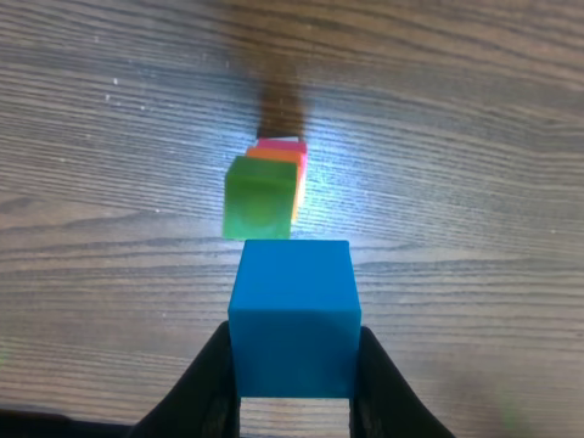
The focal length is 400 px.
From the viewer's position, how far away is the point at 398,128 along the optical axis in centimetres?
23.5

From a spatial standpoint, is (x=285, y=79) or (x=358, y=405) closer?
(x=358, y=405)

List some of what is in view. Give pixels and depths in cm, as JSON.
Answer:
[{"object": "green cube", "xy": [259, 205], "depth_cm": 14.6}, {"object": "blue cube", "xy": [296, 310], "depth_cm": 7.6}]

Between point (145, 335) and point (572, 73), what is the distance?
32.6 cm

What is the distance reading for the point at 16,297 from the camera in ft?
0.93

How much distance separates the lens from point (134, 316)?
0.951 feet

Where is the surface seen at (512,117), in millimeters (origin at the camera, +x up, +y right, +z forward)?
(60, 130, 233)

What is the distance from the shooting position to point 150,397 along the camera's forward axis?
321 millimetres

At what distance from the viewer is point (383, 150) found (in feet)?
0.79

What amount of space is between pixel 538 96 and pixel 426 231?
0.10 m

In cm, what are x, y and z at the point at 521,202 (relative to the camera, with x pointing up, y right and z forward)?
(1.1, 14.7, 25.3)

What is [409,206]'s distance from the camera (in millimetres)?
254

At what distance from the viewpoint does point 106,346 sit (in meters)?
0.30

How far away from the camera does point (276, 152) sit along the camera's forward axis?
0.18 m

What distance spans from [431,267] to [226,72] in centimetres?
18.1

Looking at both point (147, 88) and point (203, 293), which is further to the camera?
point (203, 293)

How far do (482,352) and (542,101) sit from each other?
0.601 ft
